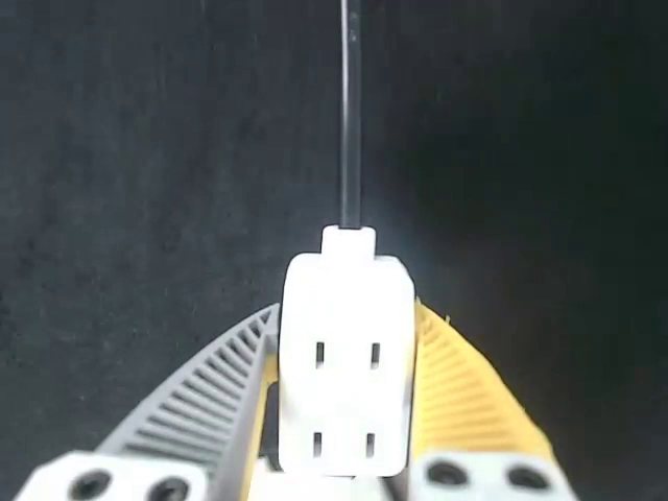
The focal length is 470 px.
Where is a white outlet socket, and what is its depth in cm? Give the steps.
Location: (344, 360)
Opposite edges: (339, 476), (353, 229)
Size in pixels = sqrt((353 - 339)^2 + (476 - 229)^2) = 247 px
Actual size ≈ 6.3 cm
Distance = focal length * actual size / size in pixels = 470 * 6.3 / 247 = 12.0 cm
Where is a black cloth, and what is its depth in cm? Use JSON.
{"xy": [124, 158], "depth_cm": 18.7}
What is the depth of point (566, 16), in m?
0.17
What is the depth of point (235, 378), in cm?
10.0
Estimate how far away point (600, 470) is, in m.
0.24
